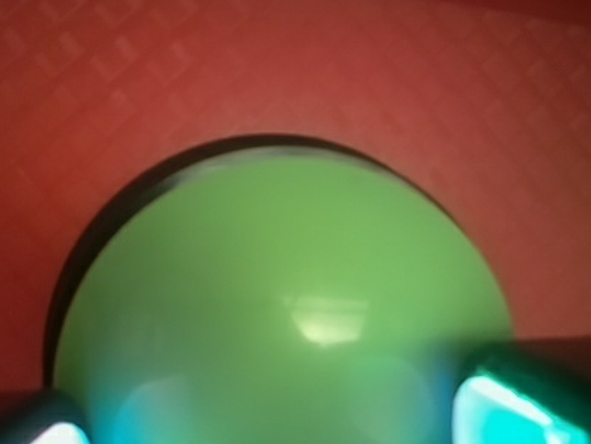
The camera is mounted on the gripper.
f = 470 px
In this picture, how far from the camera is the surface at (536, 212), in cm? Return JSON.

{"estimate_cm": 11.5}

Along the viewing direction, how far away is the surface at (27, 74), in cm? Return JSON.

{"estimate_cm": 9.6}

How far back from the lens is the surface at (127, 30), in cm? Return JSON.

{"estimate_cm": 10.0}

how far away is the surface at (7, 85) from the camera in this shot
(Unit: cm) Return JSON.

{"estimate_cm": 9.5}

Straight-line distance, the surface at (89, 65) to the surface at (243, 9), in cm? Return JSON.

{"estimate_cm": 3.6}

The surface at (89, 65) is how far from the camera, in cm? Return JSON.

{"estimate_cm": 9.8}

